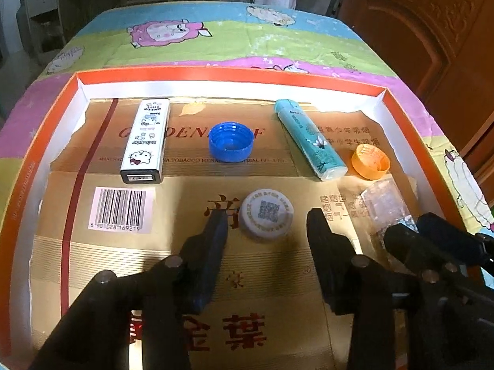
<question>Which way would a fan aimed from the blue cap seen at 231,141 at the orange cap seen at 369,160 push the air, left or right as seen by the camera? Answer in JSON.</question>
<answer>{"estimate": "right"}</answer>
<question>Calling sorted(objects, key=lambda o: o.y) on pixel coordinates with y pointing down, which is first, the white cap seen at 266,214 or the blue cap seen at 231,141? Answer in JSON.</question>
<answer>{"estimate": "the blue cap"}</answer>
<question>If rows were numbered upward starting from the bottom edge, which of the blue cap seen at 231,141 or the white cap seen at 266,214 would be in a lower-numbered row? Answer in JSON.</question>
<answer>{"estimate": "the white cap"}</answer>
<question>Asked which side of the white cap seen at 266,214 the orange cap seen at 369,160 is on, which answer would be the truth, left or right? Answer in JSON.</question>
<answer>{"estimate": "right"}</answer>
